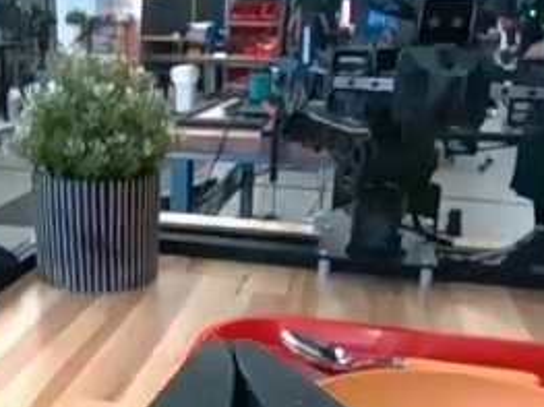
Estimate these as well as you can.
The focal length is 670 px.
Query: How far into the scene is pixel (x=356, y=71), counting from the camera?
Options: 617 mm | 339 mm | 1123 mm | 2045 mm
Result: 617 mm
Query: How far into the scene is pixel (x=5, y=13), counting from the camera?
Options: 1034 mm | 1703 mm | 2804 mm | 4617 mm
Result: 4617 mm
Query: How far into the scene is pixel (x=317, y=273), counting from the camera?
Options: 1522 mm | 735 mm | 3153 mm
Result: 735 mm
Query: How far into the scene is pixel (x=29, y=319), counting from the camera?
Options: 1184 mm | 4957 mm | 2422 mm | 578 mm
Result: 578 mm
Query: How far into the scene is pixel (x=149, y=203), counting from the camera?
Options: 998 mm | 2254 mm | 1500 mm | 664 mm
Result: 664 mm
Query: How far into the scene is pixel (x=69, y=81), counting from the camera?
Options: 611 mm | 947 mm | 1466 mm
Result: 611 mm
